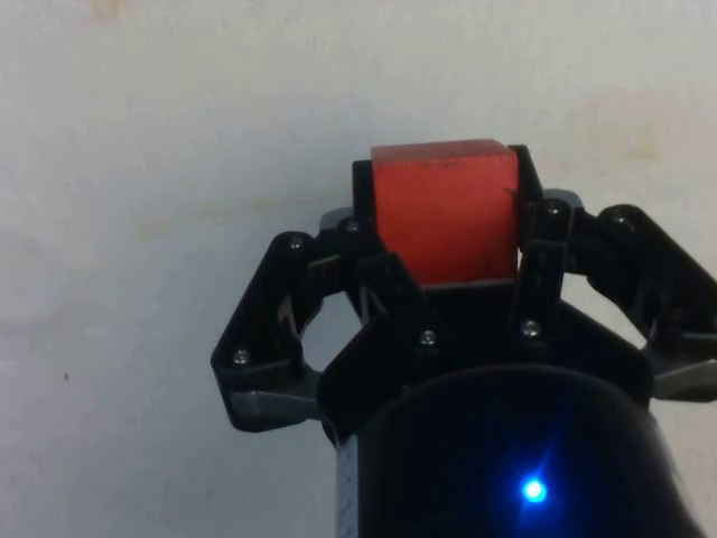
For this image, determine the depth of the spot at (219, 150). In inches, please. 14.9 in.
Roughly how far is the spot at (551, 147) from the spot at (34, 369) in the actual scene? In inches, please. 13.2 in.
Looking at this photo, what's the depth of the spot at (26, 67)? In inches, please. 14.3 in.
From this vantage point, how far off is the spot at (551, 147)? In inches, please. 14.9 in.
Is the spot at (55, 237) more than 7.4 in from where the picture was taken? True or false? True.
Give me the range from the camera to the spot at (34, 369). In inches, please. 16.7 in.
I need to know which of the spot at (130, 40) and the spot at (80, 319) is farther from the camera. The spot at (80, 319).
